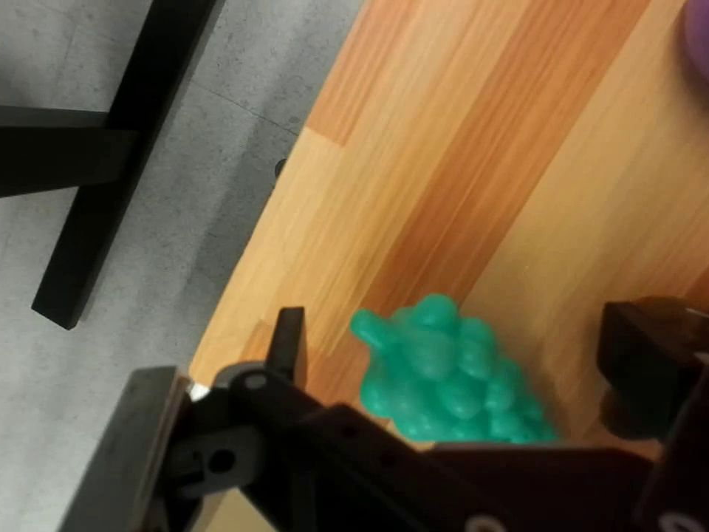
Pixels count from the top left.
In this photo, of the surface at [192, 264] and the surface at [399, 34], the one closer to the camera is the surface at [399, 34].
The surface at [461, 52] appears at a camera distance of 17.9 centimeters.
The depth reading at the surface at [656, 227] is 18.3 centimeters.
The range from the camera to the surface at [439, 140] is 18.6 centimeters.
